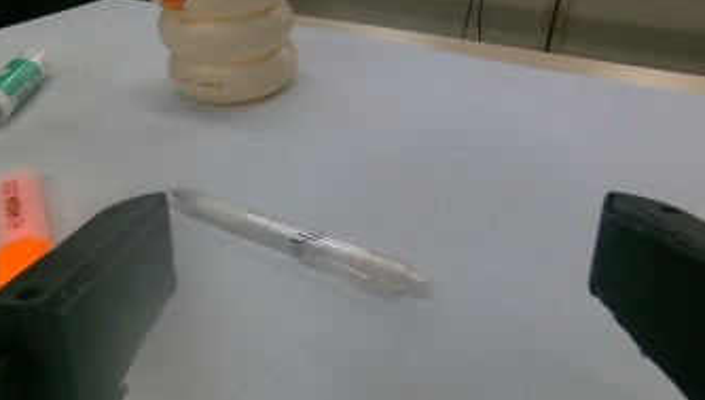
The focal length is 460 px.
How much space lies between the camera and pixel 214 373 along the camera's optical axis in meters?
0.17

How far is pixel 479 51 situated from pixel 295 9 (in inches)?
53.11

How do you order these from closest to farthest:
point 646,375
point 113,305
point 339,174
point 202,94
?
point 113,305
point 646,375
point 339,174
point 202,94

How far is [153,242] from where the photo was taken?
0.08 m

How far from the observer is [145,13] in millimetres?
540

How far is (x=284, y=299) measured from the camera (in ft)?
0.65

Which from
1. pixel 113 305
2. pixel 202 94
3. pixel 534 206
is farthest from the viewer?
pixel 202 94

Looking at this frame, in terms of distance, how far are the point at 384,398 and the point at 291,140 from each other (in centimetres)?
18.2

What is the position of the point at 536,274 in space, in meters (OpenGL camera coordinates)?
(0.081, -0.033, -0.207)

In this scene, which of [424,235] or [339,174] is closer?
[424,235]

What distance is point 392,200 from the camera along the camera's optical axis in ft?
0.82

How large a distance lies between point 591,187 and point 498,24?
52.19 inches

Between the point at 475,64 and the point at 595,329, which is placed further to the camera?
the point at 475,64

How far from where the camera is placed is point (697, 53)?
4.174 ft

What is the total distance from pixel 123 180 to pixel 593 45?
4.797ft

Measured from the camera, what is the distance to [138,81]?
0.38 m

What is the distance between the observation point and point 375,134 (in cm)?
30.4

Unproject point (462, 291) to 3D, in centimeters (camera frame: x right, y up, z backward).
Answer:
(4.7, -3.9, -20.0)

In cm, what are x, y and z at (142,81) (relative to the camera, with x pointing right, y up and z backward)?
(-17.8, 10.1, -38.0)

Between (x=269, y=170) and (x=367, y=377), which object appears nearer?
(x=367, y=377)

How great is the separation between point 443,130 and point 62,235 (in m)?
0.23

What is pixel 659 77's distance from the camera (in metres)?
0.42

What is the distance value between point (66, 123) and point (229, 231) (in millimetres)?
187
